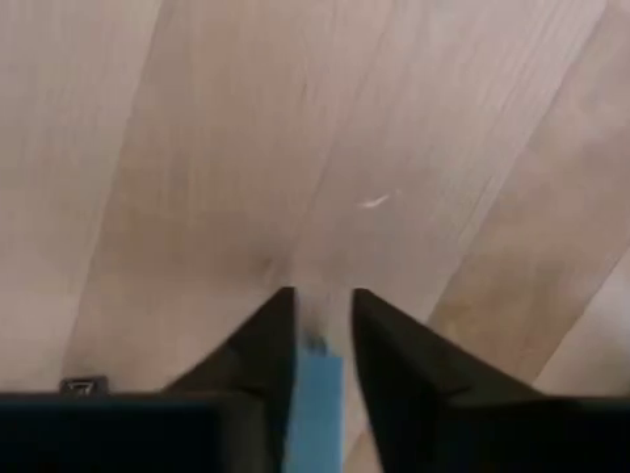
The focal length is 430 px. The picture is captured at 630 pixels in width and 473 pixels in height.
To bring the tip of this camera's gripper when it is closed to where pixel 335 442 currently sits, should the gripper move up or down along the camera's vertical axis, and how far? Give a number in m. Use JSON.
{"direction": "down", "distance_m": 0.033}

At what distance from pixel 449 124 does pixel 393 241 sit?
0.032 metres

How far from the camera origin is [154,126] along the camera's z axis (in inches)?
3.61

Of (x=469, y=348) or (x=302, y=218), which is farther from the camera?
(x=469, y=348)

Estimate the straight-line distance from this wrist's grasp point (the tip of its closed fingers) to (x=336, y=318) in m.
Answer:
0.009

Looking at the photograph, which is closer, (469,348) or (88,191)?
(88,191)

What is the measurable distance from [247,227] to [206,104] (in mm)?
30

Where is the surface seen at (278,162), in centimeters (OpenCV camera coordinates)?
(-0.9, -1.7, 9.9)

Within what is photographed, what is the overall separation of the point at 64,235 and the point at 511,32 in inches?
4.45

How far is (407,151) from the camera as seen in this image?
104mm

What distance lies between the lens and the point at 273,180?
0.331 feet

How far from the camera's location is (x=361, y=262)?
113mm

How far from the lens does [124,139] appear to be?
0.300 feet

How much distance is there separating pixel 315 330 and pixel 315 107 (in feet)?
0.194

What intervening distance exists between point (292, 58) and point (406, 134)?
1.26 inches

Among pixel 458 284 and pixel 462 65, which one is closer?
pixel 462 65

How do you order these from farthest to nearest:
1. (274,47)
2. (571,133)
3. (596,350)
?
(596,350)
(571,133)
(274,47)

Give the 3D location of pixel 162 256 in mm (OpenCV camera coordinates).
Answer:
(-38, 5, 103)

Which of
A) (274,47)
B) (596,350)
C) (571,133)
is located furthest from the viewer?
(596,350)

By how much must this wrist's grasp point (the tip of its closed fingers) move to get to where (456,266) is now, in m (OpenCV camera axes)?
(0.035, -0.011, 0.009)

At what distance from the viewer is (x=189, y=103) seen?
3.59 inches

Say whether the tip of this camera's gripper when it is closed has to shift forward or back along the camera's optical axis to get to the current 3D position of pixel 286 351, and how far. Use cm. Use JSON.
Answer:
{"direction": "back", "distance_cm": 3.2}

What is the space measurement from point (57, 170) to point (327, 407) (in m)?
0.086

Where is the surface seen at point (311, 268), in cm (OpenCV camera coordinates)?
(-0.1, 0.8, 11.1)

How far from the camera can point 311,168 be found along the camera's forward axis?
10.2cm

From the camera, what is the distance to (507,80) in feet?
0.336

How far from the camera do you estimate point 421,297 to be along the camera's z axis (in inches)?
4.74
